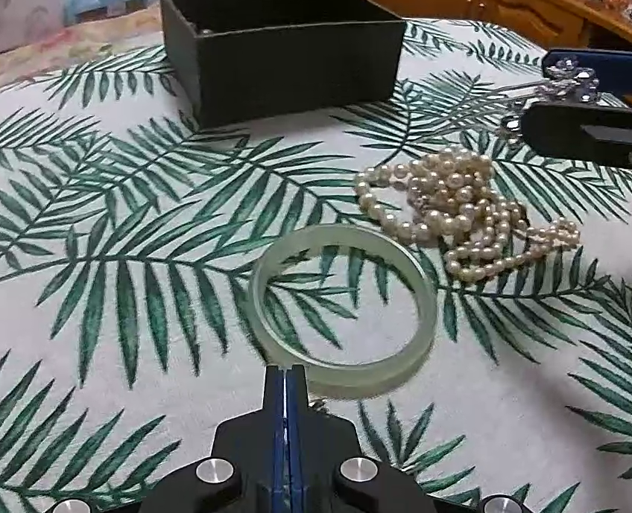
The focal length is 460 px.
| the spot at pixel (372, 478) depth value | 8 cm |
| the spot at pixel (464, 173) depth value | 21 cm |
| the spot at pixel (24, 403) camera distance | 13 cm |
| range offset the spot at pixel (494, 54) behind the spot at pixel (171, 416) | 25 cm |
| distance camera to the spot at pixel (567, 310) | 18 cm |
